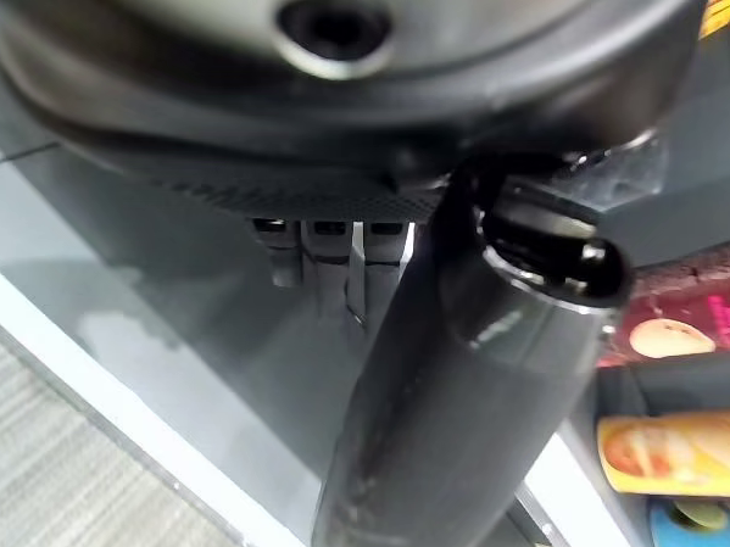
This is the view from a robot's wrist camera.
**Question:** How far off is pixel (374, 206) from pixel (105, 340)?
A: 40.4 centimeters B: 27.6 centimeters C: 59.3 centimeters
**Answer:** A: 40.4 centimeters

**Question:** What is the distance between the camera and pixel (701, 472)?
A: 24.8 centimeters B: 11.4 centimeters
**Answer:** A: 24.8 centimeters

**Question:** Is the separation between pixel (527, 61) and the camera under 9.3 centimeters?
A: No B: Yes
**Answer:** B: Yes

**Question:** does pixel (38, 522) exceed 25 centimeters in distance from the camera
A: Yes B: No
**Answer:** A: Yes

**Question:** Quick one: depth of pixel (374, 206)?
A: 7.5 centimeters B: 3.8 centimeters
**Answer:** A: 7.5 centimeters

